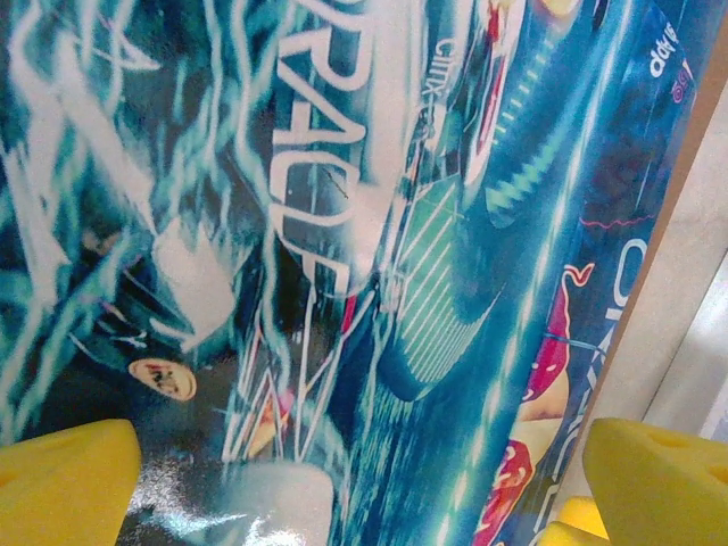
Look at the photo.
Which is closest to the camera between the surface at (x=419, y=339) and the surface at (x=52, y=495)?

the surface at (x=52, y=495)

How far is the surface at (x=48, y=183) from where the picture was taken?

~7.8 centimetres

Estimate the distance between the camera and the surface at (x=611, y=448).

~8.4 centimetres

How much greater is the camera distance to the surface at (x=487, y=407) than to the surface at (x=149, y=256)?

~6.9 centimetres

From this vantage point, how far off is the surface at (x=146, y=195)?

~8.7 centimetres

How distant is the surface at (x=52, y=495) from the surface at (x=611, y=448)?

~9.7 centimetres

